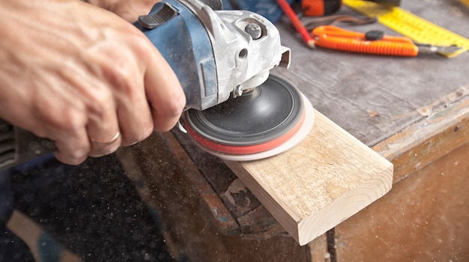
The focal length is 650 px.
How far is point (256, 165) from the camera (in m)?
0.571
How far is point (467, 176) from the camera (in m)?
0.715
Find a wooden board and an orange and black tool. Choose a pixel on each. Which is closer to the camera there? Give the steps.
Wooden board: pixel (317, 180), depth: about 54.4 cm
Orange and black tool: pixel (373, 42), depth: about 74.9 cm
Comparison: 54.4 < 74.9
Answer: wooden board
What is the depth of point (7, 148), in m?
0.486
